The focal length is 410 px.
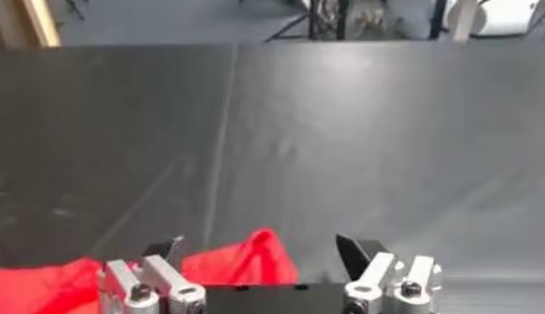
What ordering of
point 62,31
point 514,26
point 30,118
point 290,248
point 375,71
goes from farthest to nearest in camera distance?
point 62,31
point 514,26
point 375,71
point 30,118
point 290,248

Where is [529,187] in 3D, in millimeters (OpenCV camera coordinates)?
(177, 21, 296)

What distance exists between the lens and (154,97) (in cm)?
40.3

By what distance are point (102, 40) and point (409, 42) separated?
8.750 ft

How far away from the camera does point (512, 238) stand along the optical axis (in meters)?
0.260

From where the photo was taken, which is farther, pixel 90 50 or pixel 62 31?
pixel 62 31

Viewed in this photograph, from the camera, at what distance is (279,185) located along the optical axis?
30.0 centimetres

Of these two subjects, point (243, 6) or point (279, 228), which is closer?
point (279, 228)

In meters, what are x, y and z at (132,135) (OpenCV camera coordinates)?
(-0.123, -0.019, 0.352)

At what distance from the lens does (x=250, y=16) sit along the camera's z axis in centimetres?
294.0

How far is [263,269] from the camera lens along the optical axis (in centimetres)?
22.5

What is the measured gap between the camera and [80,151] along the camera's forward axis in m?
0.336

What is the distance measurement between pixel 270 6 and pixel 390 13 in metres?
0.867

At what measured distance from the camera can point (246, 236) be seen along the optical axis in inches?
10.36

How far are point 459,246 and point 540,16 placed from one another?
113.17 inches

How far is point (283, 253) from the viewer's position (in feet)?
0.750

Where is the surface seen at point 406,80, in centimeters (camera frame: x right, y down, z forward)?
(13.2, -7.6, 41.7)

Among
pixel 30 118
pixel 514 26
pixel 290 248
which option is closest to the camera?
pixel 290 248

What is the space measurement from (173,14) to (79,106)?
291.9cm

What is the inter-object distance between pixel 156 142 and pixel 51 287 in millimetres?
154

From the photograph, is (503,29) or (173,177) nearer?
(173,177)

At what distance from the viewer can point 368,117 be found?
1.201 feet

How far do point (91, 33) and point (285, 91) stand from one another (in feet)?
9.387
